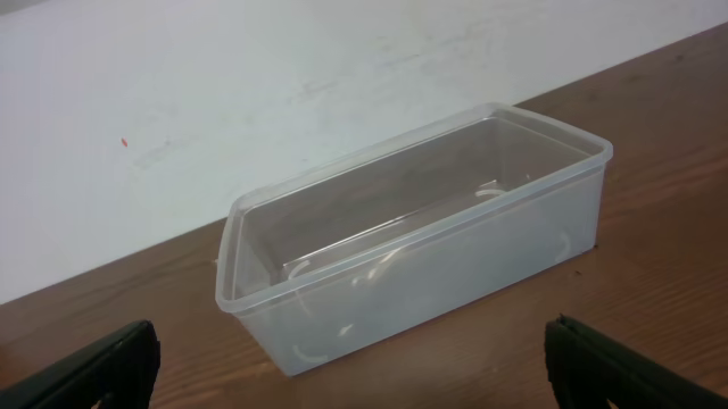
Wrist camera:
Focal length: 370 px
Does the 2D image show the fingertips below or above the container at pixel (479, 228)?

below

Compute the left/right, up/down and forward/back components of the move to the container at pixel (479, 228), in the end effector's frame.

right 8.4 centimeters, down 6.2 centimeters, forward 16.7 centimeters

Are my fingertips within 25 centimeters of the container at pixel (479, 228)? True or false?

true

